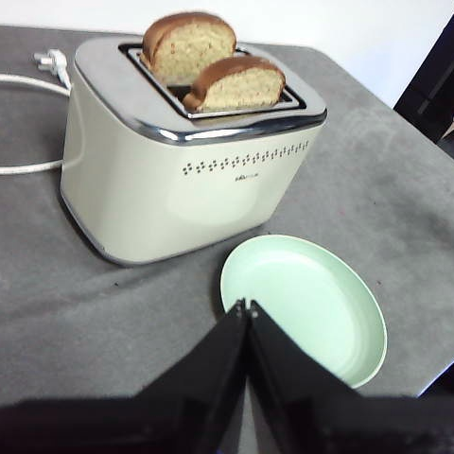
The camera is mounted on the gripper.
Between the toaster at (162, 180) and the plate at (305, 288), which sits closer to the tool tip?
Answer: the toaster
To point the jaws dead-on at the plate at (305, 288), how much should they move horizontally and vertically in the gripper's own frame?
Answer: 7.2 centimetres to the right and 17.8 centimetres down
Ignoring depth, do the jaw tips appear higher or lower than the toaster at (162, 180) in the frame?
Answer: lower
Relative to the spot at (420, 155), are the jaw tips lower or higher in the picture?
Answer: lower
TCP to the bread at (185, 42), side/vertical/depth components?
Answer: 5.6 centimetres to the left, 9.3 centimetres up and 32.1 centimetres forward
